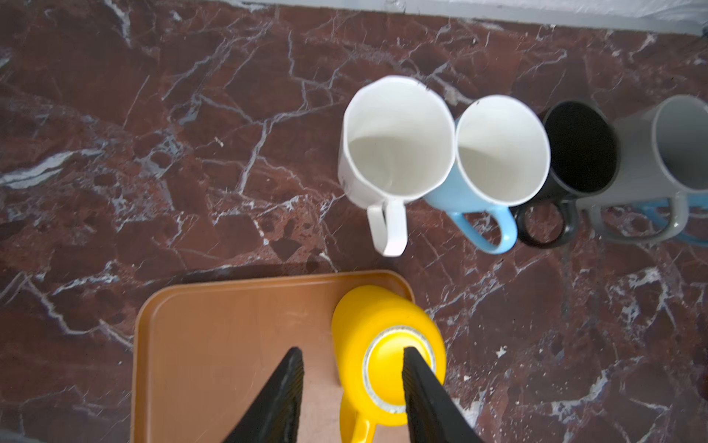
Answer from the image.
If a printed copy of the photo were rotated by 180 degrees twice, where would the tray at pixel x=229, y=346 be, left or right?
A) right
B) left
B)
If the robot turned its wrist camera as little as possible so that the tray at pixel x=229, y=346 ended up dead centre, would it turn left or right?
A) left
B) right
A)
